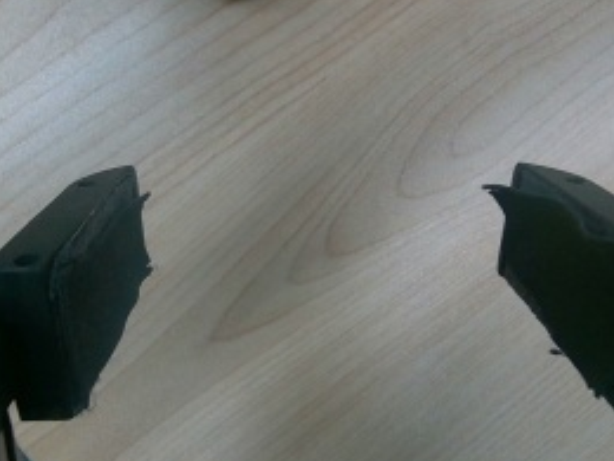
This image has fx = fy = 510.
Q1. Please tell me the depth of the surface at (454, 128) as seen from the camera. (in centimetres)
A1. The depth is 17.2 cm.

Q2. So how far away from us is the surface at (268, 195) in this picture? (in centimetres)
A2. That's 16.8 cm.

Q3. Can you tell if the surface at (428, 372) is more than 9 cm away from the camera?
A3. Yes.

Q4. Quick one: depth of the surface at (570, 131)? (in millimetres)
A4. Looks like 175 mm.

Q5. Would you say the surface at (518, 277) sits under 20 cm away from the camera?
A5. Yes.

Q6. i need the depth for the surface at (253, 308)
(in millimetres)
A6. It's about 169 mm away.

